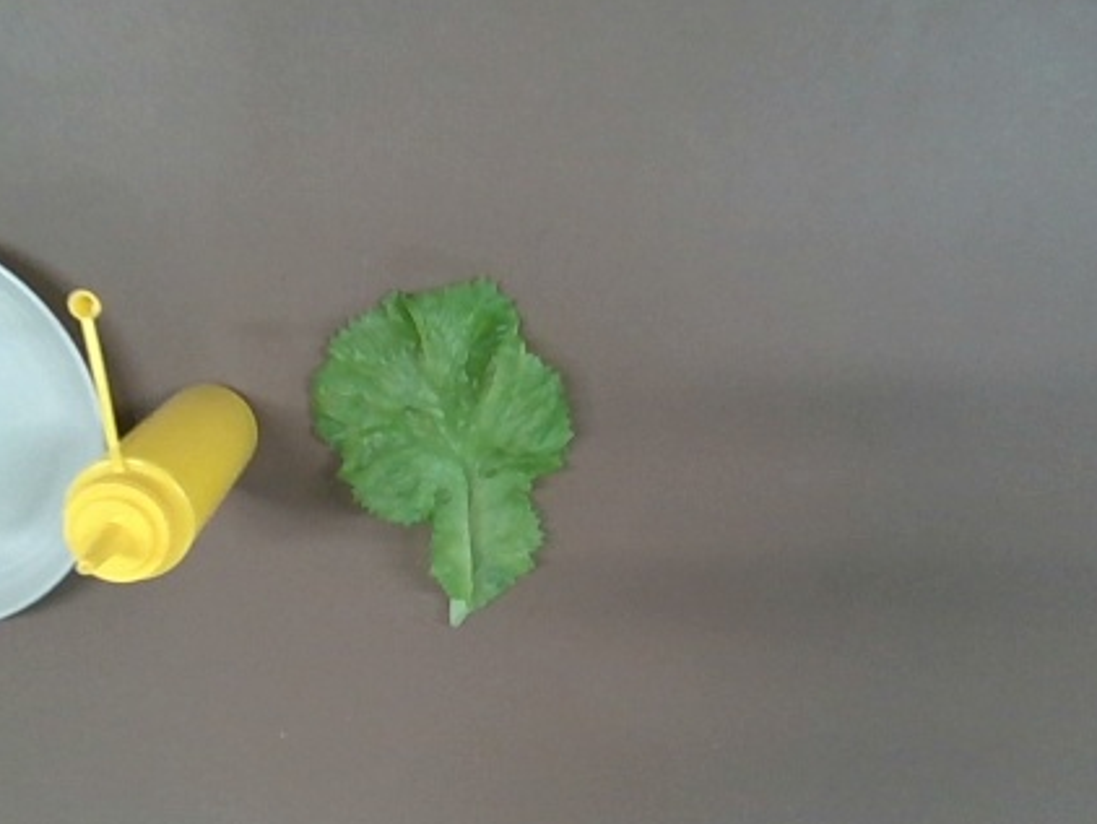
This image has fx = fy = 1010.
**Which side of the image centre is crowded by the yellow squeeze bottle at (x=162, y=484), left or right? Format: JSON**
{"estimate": "left"}

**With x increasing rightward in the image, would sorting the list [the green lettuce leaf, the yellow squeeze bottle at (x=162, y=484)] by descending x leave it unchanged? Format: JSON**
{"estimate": "yes"}

